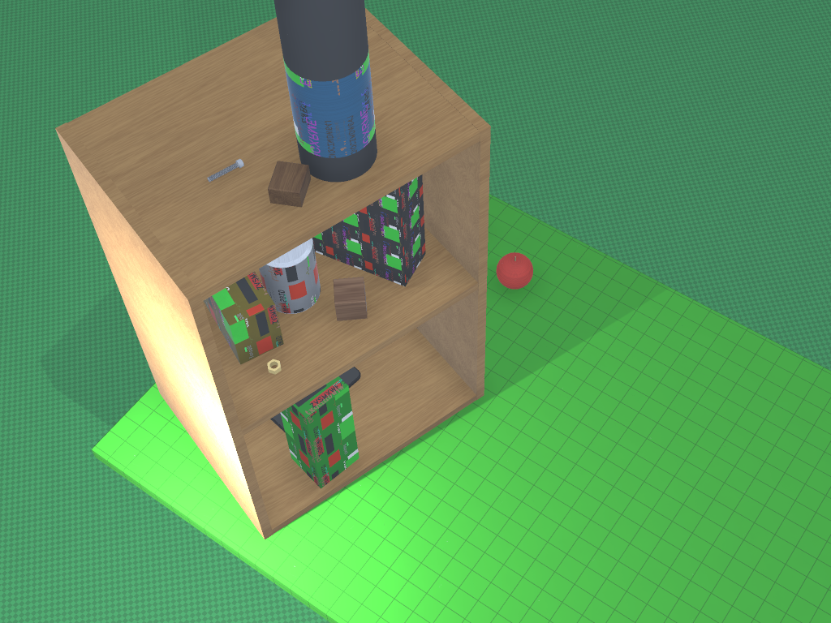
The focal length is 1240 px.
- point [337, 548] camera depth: 5.8 ft
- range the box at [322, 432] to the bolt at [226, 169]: 1.5 ft
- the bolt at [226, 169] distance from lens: 4.5 ft
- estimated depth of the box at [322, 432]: 5.6 ft
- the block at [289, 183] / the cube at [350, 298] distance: 0.9 ft
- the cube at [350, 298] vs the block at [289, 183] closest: The block
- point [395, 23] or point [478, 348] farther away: Point [395, 23]
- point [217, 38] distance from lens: 11.2 ft
